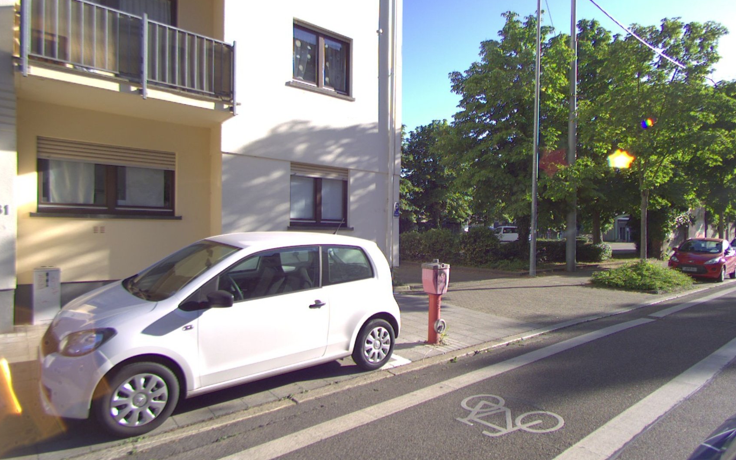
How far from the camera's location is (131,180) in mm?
7347

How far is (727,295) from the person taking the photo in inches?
426

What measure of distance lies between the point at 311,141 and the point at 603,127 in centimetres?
1015

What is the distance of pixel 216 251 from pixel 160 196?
4.27 meters

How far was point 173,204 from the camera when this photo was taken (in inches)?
304

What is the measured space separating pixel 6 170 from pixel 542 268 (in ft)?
46.0

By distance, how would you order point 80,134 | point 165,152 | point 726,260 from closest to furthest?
point 80,134 → point 165,152 → point 726,260

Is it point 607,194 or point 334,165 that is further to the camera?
point 607,194

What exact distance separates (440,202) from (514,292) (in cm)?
2961

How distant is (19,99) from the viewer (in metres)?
6.25

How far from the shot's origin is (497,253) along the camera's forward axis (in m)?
15.7

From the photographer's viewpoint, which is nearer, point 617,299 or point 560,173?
point 617,299

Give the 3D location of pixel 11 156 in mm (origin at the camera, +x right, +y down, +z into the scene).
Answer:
(-4776, -952, 5771)

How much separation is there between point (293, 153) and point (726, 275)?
17.6m

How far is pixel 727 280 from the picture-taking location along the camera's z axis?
14503 millimetres

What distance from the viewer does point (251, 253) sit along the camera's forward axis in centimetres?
398

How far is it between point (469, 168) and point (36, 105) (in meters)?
12.1

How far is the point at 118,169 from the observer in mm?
7184

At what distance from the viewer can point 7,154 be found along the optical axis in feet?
18.8

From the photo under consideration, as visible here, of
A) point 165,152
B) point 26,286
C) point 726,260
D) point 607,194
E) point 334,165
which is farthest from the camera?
point 607,194

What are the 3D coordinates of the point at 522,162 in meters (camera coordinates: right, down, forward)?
(5.88, -2.49, 16.38)

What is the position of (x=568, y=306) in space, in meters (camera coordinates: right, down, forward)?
(4.19, 1.54, 8.94)

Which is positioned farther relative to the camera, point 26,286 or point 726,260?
point 726,260
